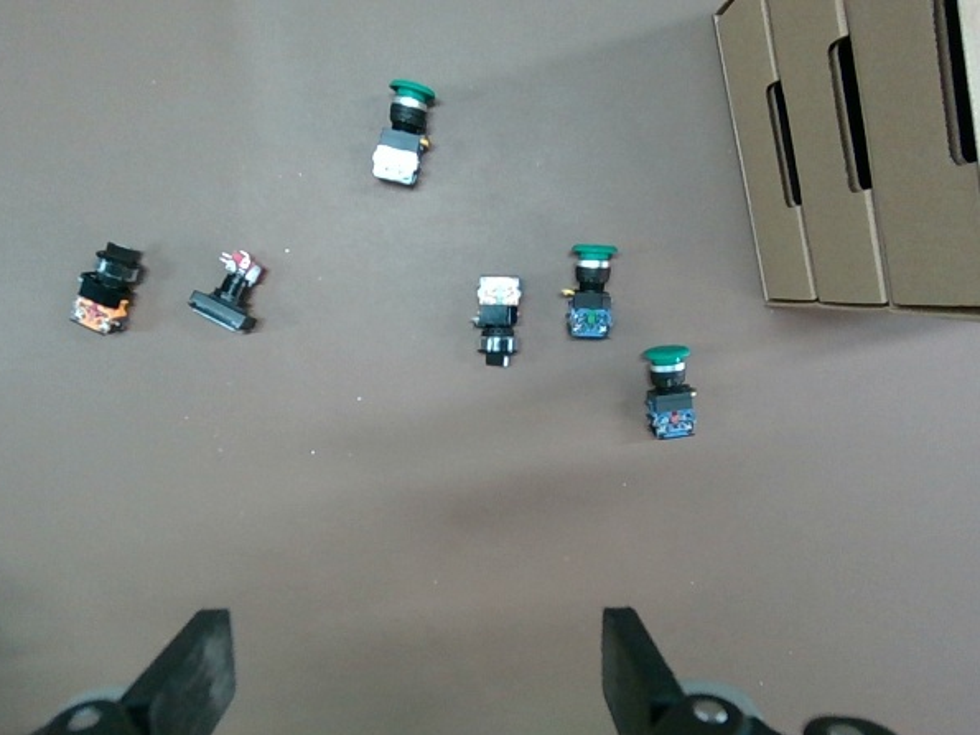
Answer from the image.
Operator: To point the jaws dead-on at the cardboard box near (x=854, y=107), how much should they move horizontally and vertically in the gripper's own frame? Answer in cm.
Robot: Right 25.0 centimeters; up 20.7 centimeters.
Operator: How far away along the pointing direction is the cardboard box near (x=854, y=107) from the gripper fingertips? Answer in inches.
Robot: About 9.3 inches.
